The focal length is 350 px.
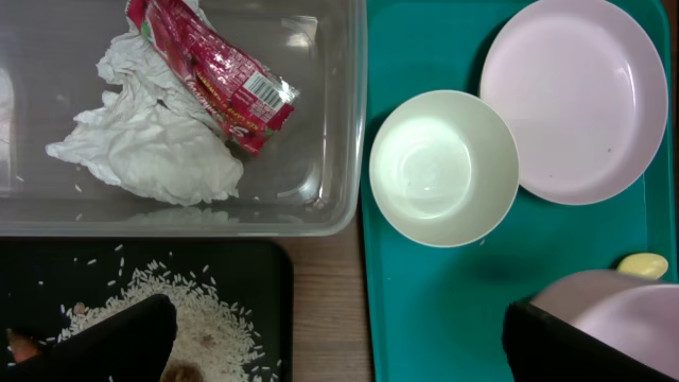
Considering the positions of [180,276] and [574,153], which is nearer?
[180,276]

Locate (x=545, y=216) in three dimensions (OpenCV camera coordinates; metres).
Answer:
(0.194, 0.023, 0.325)

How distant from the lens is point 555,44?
0.32 meters

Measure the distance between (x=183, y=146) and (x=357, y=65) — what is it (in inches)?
5.47

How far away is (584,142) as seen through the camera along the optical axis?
32.8cm

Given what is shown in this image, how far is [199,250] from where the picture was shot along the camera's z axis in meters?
0.28

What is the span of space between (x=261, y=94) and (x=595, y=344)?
0.822 ft

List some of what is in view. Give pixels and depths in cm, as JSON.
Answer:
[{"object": "red snack wrapper", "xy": [218, 72], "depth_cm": 24.9}]

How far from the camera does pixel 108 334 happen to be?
0.07 m

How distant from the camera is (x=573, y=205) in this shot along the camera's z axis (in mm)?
329

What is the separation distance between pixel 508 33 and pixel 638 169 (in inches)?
6.91

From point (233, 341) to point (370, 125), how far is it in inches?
8.51

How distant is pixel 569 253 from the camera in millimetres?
329

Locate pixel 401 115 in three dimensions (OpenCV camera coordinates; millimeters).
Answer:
(48, -62, 274)

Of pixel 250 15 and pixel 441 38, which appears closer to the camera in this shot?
pixel 250 15

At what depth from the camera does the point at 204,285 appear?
0.932ft

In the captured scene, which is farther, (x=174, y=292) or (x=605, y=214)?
(x=605, y=214)

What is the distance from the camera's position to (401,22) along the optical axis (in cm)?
30.5
